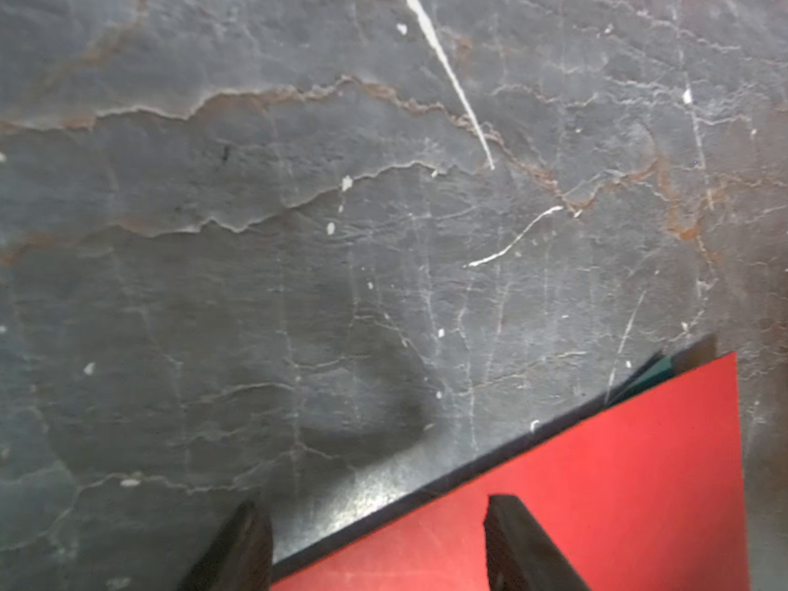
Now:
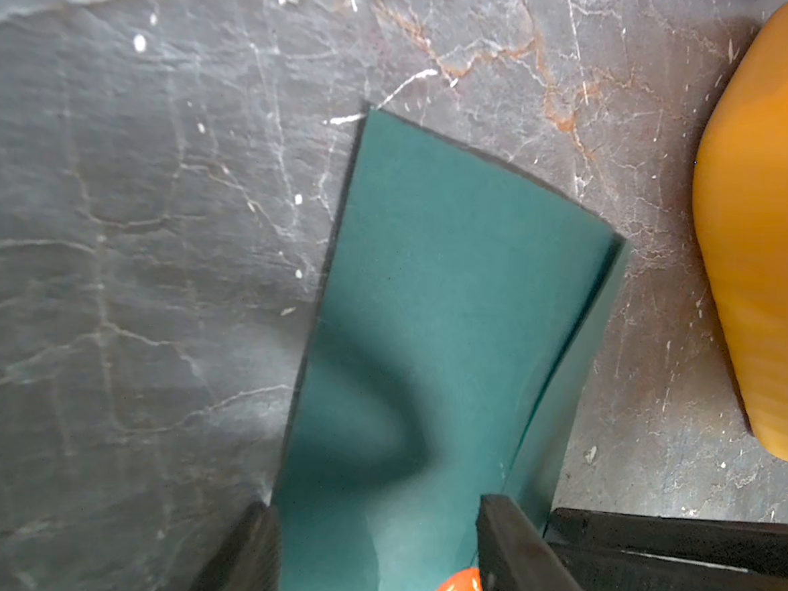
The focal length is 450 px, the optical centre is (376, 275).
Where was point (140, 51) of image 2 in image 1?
[330, 234]
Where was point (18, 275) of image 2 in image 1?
[244, 410]
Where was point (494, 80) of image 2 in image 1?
[616, 204]
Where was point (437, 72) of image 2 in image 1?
[563, 206]
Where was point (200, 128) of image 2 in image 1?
[369, 286]
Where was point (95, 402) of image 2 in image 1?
[287, 503]
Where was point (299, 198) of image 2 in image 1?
[441, 332]
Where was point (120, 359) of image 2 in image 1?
[306, 470]
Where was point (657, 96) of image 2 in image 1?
out of view
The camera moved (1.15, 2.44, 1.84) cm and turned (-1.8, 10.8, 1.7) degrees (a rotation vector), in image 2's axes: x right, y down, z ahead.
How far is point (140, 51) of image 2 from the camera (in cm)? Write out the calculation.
Same point in image 1: (330, 234)
Lens distortion: small, but non-square pixels can throw off triangulation
Depth ≈ 7.6 cm
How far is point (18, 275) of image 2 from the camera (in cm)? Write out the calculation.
Same point in image 1: (244, 410)
Lens distortion: small, but non-square pixels can throw off triangulation
Depth ≈ 6.9 cm
